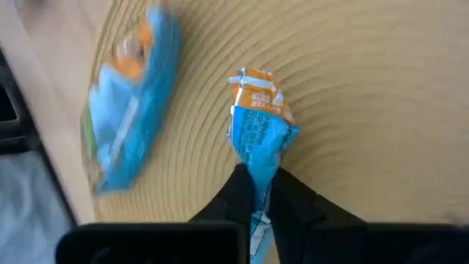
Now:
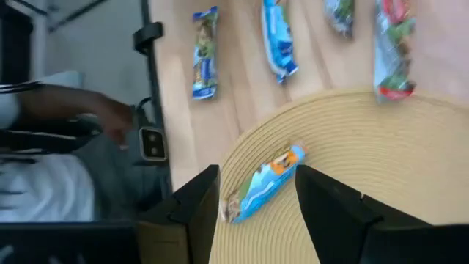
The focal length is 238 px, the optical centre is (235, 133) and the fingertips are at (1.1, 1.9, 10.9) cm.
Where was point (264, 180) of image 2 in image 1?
[112, 101]
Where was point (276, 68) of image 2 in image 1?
out of view
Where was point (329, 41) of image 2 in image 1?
out of view
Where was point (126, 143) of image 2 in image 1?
out of view
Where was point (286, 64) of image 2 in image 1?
out of view
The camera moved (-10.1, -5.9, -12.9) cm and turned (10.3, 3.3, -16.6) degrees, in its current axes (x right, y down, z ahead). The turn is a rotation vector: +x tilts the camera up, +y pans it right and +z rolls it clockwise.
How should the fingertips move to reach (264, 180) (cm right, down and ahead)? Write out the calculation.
In image 1: (112, 101)
Lens distortion: small
Without the rotation = (112, 101) rotated by (-10.3, -3.3, 16.6) degrees = (106, 107)
Parallax in x = 106 - 264 = -158 px
Pixels from centre = 106 - 235 = -129 px
Depth = (focal length * move right - pixels from centre * move ahead) / parallax = (238 * (-10.1) - (-129) * (-12.9)) / (-158) = (-2403.8 - 1664.1) / (-158) = -4067.9 / (-158) = 25.7 cm
Right of the camera = (x - centre x) * depth / focal length = (264 - 235) * 25.7 / 238 = 3.1 cm
Down from the camera = (y - centre y) * depth / focal length = (180 - 133) * 25.7 / 238 = 5.1 cm
Offset = (right, down, depth) - fingertips = (3.1, 5.1, 25.7) - (1.1, 1.9, 10.9) = (2.0, 3.2, 14.8) cm
Would closing now pinch that exact spot? no
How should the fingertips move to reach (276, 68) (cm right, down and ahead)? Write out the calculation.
In image 1: out of view, so can't triangulate
Depth ~ 28.2 cm
Right of the camera = (x - centre x) * depth / focal length = (276 - 235) * 28.2 / 238 = 4.9 cm
Down from the camera = (y - centre y) * depth / focal length = (68 - 133) * 28.2 / 238 = -7.7 cm
Offset = (right, down, depth) - fingertips = (4.9, -7.7, 28.2) - (1.1, 1.9, 10.9) = (3.8, -9.6, 17.3) cm
Would closing now pinch that exact spot? no
